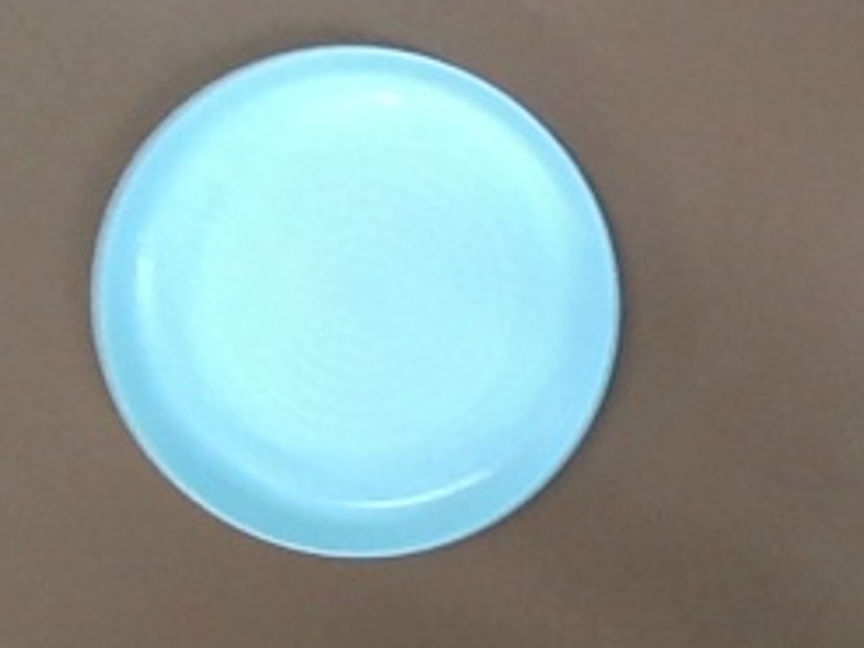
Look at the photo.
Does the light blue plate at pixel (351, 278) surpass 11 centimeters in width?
yes

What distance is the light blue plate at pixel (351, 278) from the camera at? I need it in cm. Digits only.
50.0

